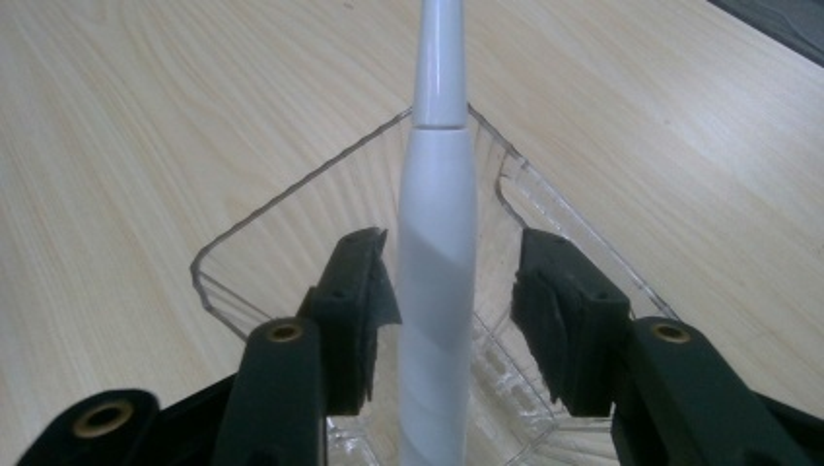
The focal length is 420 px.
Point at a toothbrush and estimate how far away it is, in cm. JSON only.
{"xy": [438, 202], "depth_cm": 11.4}
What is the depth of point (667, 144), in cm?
25.6
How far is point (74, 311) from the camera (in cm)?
21.9
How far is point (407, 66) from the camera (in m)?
0.29
